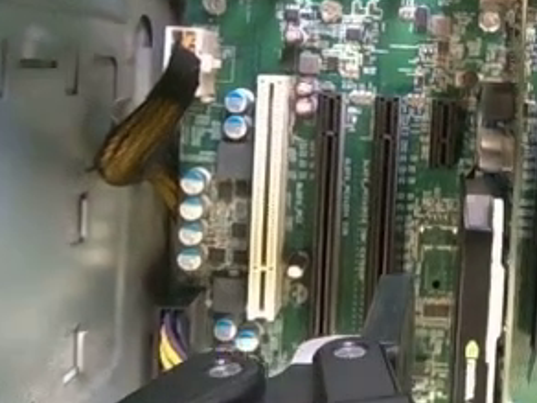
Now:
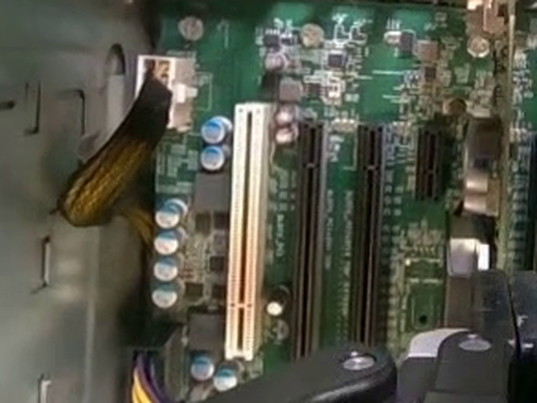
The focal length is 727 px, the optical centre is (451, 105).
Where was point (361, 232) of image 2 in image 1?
[377, 200]
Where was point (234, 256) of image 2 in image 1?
[256, 221]
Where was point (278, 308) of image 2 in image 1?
[298, 272]
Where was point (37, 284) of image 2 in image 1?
[75, 237]
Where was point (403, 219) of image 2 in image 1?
[417, 187]
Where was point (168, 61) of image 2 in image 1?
[194, 32]
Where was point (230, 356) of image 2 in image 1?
[252, 317]
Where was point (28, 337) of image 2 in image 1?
[67, 288]
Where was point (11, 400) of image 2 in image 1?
[52, 345]
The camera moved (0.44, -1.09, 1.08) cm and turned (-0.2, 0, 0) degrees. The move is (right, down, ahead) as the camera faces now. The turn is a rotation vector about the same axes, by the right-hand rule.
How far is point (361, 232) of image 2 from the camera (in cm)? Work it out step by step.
Same point in image 1: (377, 200)
Lens distortion: small
With the camera's turn undone = (377, 200) rotated by (0.2, 0, 0) degrees = (377, 197)
Parallax in y = 197 − 232 = -35 px
Pixels from centre = 197 − 105 = 92 px
Depth = (focal length × move down − pixels from centre × move ahead) / parallax = (727 × (-1.09) − 92 × 1.08) / (-35) = (-792.43 − 99.36) / (-35) = -891.79 / (-35) = 25.5 cm
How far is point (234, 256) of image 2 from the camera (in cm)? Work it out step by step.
Same point in image 1: (256, 221)
Lens distortion: small
With the camera's turn undone = (256, 221) rotated by (0.2, 0, 0) degrees = (256, 218)
Parallax in y = 218 − 256 = -38 px
Pixels from centre = 218 − 105 = 113 px
Depth = (focal length × move down − pixels from centre × move ahead) / parallax = (727 × (-1.09) − 113 × 1.08) / (-38) = (-792.43 − 122.04) / (-38) = -914.47 / (-38) = 24.1 cm
